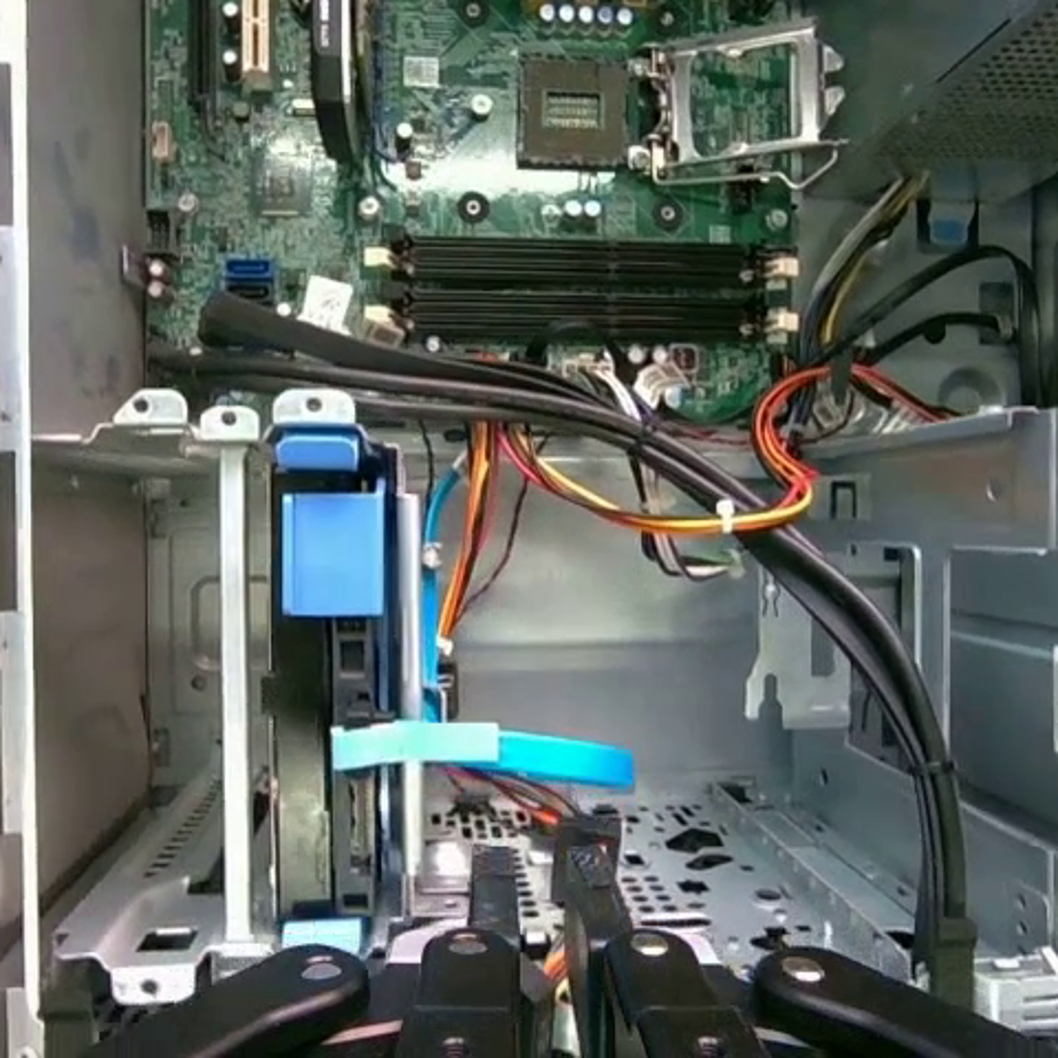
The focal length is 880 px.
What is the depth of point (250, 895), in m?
0.191
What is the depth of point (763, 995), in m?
0.106
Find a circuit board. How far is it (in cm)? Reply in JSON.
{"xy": [483, 148], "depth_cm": 32.9}
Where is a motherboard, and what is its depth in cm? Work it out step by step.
Position in the image: (391, 170)
Opposite edges: (148, 211), (792, 211)
Size in the image = 792 − 148 = 644 px
Real size ≈ 24.2 cm
Depth = focal length × real size / size in the image = 880 × 24.2 / 644 = 33.1 cm
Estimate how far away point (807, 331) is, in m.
0.333
